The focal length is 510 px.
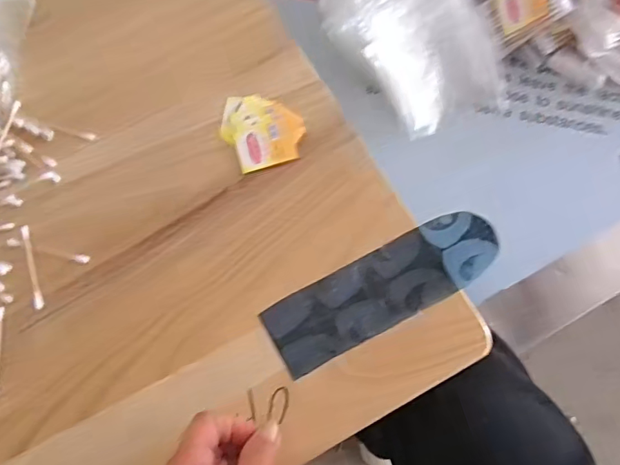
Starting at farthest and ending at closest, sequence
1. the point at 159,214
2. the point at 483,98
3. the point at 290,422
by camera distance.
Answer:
the point at 483,98 > the point at 159,214 > the point at 290,422

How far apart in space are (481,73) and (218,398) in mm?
376

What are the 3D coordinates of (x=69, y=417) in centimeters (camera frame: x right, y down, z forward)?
(-18.2, 14.3, 38.7)

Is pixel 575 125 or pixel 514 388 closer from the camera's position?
pixel 514 388

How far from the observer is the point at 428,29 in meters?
0.488

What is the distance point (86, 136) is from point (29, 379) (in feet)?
0.686

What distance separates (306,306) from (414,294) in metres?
0.083

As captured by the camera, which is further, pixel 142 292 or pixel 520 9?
pixel 520 9

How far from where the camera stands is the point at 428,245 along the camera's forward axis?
1.314ft

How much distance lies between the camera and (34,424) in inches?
15.06

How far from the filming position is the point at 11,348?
1.314 ft

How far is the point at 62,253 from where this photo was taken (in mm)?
426

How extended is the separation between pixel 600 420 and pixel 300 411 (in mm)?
681

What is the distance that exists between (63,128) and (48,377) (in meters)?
0.214

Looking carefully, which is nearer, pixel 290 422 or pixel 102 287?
pixel 290 422

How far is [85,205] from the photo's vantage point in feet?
1.454

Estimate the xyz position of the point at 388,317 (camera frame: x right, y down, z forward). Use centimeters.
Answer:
(6.1, 6.7, 38.4)

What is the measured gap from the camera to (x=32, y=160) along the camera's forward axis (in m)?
0.454

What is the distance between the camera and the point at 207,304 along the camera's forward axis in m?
0.401

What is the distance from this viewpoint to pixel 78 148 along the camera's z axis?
1.521ft

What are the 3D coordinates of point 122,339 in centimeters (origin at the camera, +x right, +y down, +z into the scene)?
(-14.6, 8.7, 40.3)

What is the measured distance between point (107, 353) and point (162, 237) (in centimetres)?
10.2

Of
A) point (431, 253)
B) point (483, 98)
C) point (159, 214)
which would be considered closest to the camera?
point (431, 253)
